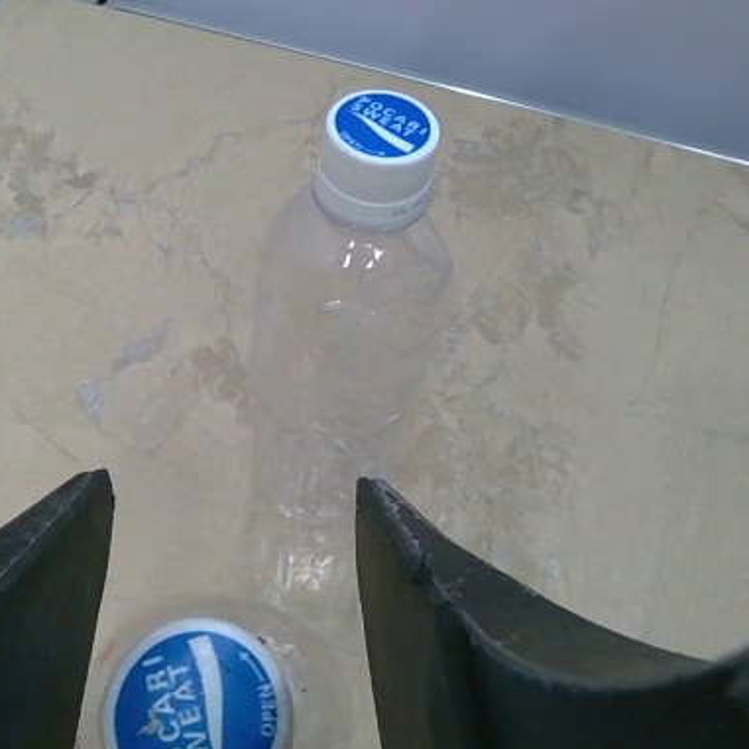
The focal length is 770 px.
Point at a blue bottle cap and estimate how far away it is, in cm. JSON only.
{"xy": [197, 700], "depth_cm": 12.0}
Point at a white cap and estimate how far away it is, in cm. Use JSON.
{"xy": [382, 136], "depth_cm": 19.1}
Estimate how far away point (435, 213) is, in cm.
47.3
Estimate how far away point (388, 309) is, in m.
0.228
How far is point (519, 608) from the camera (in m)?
0.084
